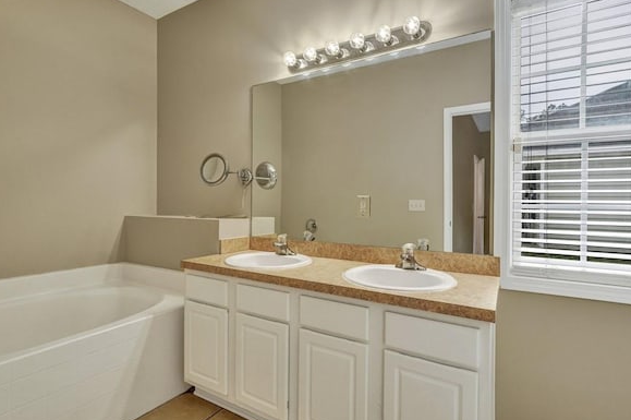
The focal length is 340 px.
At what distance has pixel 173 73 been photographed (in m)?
2.91

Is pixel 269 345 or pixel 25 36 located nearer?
pixel 269 345

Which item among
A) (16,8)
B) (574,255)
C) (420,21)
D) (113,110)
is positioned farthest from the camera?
(113,110)

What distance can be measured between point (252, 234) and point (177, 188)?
938 millimetres

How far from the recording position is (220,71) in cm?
265

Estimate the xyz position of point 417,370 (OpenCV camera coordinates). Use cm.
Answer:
(38, 59, 126)

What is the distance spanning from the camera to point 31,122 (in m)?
2.28

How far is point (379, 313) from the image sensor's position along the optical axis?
135cm

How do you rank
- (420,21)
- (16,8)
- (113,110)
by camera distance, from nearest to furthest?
(420,21), (16,8), (113,110)

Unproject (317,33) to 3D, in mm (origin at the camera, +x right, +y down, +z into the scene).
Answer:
(14, -1132, 2166)

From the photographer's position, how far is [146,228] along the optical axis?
2700mm

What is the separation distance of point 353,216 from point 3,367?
171 centimetres

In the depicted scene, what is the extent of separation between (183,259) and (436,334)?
1866 mm

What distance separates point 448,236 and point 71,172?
8.49ft

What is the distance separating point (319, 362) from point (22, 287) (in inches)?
82.3

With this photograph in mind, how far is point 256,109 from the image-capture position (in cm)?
245

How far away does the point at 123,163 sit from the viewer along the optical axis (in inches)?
111

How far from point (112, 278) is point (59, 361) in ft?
4.18

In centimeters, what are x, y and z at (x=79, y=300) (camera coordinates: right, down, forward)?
(-166, 63, 243)

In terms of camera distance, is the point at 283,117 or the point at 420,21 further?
the point at 283,117

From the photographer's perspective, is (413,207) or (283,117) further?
(283,117)

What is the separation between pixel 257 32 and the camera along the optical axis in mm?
2445

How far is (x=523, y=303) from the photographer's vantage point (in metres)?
1.55
